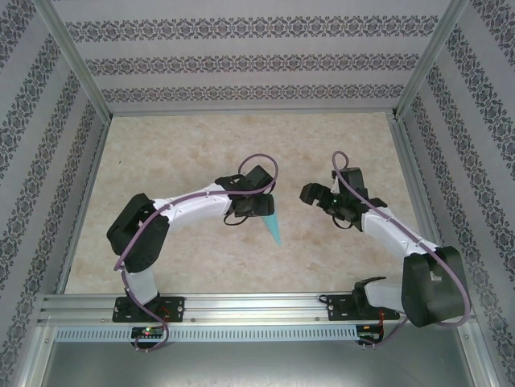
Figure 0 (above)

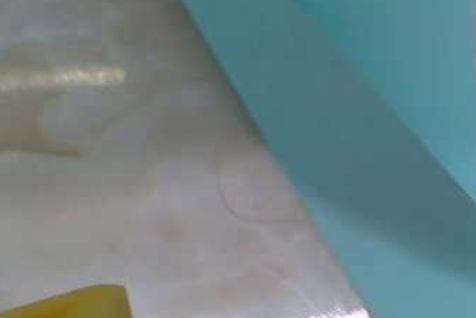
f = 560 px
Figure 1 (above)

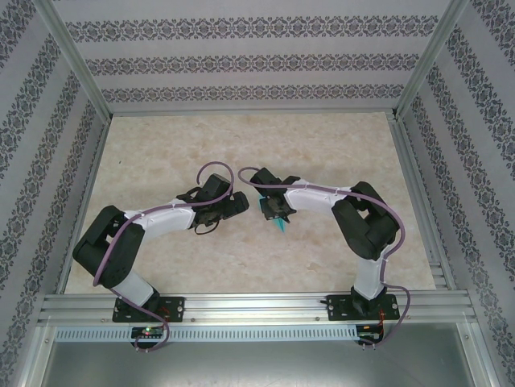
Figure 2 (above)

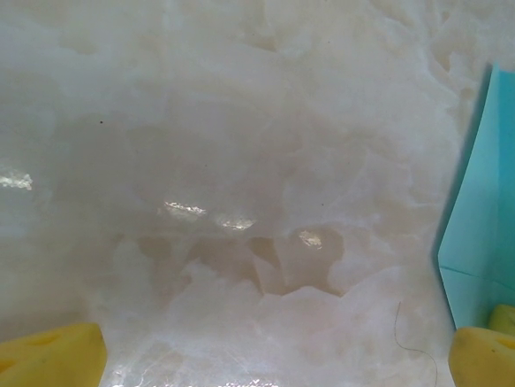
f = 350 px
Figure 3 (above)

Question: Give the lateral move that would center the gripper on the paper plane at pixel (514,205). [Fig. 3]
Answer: 4.7 in right

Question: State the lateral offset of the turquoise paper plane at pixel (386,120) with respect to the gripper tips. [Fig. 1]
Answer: 0.7 in right

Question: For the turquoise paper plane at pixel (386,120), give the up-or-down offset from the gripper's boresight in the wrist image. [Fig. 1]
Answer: 0.1 in up

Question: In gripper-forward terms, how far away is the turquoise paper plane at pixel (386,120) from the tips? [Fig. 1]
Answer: 2.7 in

